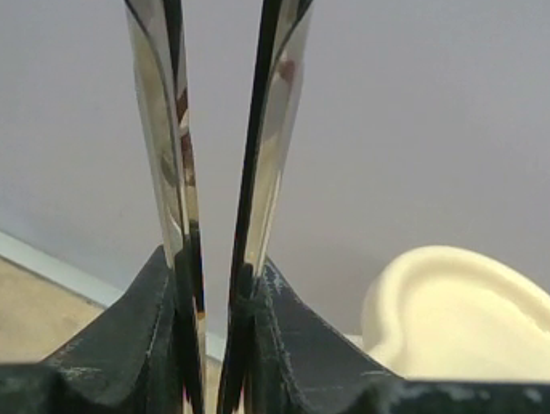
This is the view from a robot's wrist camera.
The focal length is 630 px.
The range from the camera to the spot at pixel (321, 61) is 14.4 in.
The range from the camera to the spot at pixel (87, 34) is 15.6 in.
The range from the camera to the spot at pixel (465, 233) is 16.4 in.
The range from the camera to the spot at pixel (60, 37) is 15.8 in.
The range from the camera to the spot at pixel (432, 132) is 14.8 in.
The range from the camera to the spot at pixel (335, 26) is 13.7 in.
